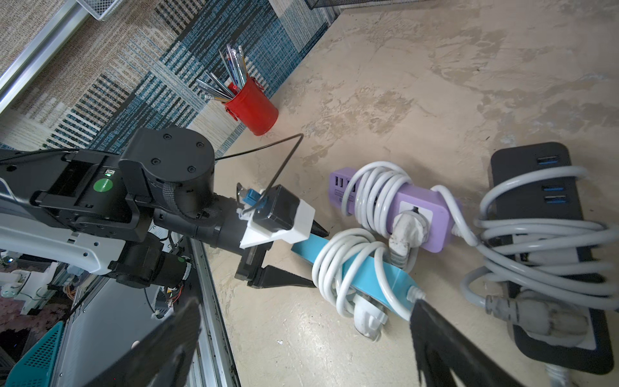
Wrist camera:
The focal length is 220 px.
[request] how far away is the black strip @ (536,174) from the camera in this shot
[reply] 0.174 metres
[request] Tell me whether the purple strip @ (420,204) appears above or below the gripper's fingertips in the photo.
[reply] above
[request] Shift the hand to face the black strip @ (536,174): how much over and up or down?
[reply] right by 0.183 metres; up by 0.022 metres
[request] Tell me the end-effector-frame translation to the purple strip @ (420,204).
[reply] right by 0.115 metres; down by 0.022 metres; forward by 0.132 metres
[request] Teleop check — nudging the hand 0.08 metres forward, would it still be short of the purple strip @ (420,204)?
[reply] yep
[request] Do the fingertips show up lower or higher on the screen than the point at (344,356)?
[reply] higher
